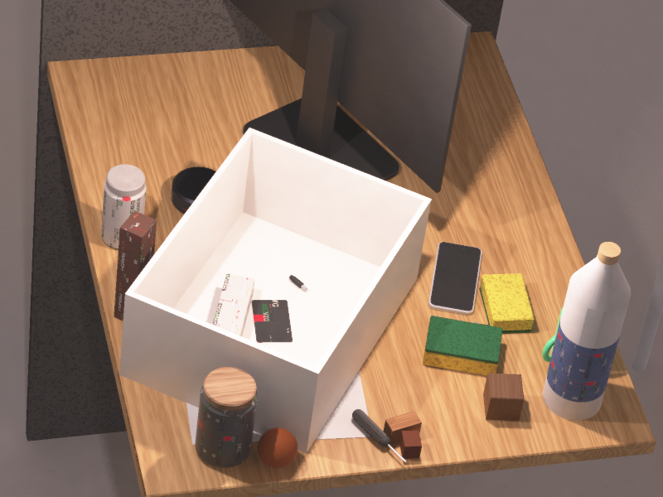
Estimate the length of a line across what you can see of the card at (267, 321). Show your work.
Real span ≈ 5.2 cm
Opposite edges: (255, 323), (289, 318)
Span in the image = √((289 − 255)² + (323 − 318)²) = 34 px
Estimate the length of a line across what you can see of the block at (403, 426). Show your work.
Real span ≈ 5.4 cm
Opposite edges: (385, 432), (420, 421)
Span in the image = √((420 − 385)² + (432 − 421)²) = 37 px
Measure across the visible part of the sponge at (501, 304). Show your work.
Real span ≈ 6.7 cm
Opposite edges: (485, 309), (528, 298)
Span in the image = √((528 − 485)² + (309 − 298)²) = 44 px
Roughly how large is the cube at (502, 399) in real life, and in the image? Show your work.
Real span ≈ 6.6 cm
Opposite edges: (502, 419), (504, 373)
Span in the image = √((504 − 502)² + (419 − 373)²) = 46 px
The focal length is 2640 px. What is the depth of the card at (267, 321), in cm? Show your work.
Depth = focal length × real span / span in the image = 2640 × 5.2 / 34 = 403.8 cm
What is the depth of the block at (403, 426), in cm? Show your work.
Depth = focal length × real span / span in the image = 2640 × 5.4 / 37 = 385.3 cm
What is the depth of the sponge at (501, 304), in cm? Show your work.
Depth = focal length × real span / span in the image = 2640 × 6.7 / 44 = 402.0 cm
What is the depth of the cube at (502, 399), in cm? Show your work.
Depth = focal length × real span / span in the image = 2640 × 6.6 / 46 = 378.8 cm
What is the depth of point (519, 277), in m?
4.000
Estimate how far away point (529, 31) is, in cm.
594.0
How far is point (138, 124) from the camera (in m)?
4.198
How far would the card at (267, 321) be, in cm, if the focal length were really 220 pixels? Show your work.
Depth = focal length × real span / span in the image = 220 × 5.2 / 34 = 33.6 cm
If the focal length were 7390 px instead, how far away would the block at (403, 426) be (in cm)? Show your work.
Depth = focal length × real span / span in the image = 7390 × 5.4 / 37 = 1078.5 cm
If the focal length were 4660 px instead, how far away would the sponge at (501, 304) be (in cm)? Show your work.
Depth = focal length × real span / span in the image = 4660 × 6.7 / 44 = 709.6 cm
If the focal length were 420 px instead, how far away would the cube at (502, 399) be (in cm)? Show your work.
Depth = focal length × real span / span in the image = 420 × 6.6 / 46 = 60.3 cm
